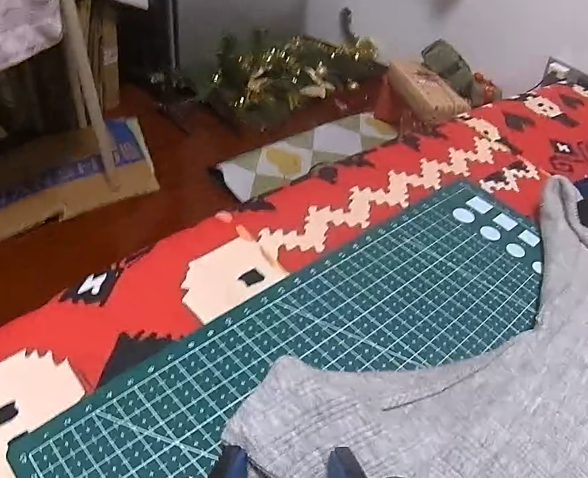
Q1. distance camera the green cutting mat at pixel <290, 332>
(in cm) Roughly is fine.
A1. 22 centimeters

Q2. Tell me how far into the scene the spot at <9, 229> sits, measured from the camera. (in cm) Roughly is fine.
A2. 104 centimeters

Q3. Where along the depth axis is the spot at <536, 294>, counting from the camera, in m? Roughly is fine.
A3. 0.24 meters

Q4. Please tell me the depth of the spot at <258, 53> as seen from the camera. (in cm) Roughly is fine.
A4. 149 centimeters

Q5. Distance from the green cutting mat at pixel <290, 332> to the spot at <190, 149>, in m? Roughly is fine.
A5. 1.17 meters

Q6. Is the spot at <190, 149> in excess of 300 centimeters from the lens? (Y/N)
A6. N

